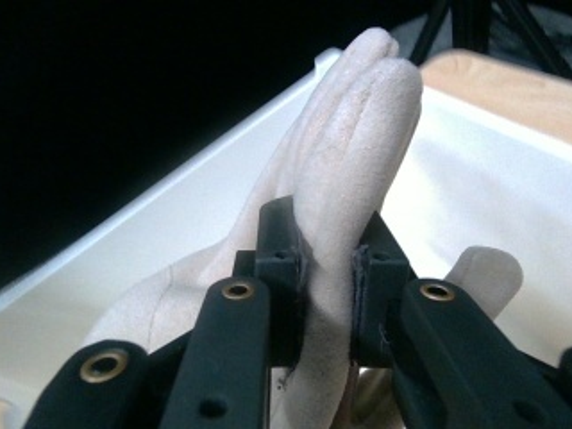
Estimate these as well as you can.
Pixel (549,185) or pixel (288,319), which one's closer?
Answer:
pixel (288,319)
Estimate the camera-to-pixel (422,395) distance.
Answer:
approx. 0.066 m
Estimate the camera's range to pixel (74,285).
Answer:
approx. 0.219 m
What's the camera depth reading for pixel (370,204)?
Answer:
approx. 0.087 m
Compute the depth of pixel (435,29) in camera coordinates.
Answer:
approx. 1.220 m
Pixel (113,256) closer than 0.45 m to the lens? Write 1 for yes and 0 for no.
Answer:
1
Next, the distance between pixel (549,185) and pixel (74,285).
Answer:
approx. 0.240 m
